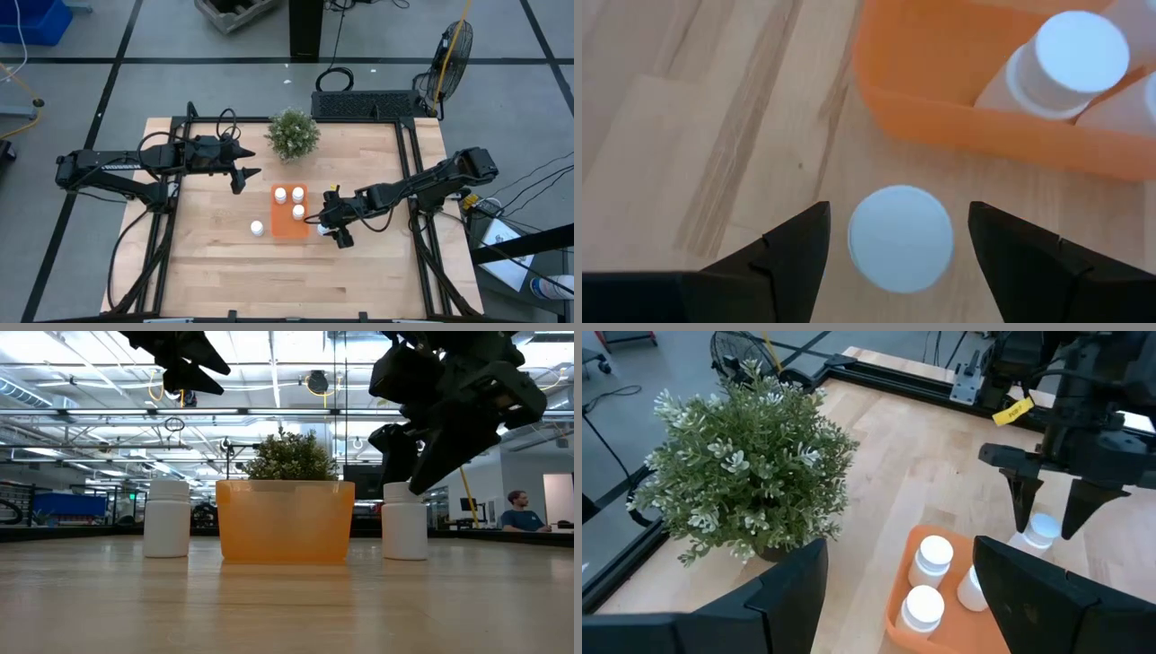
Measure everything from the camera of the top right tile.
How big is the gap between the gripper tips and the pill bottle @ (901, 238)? 11 millimeters
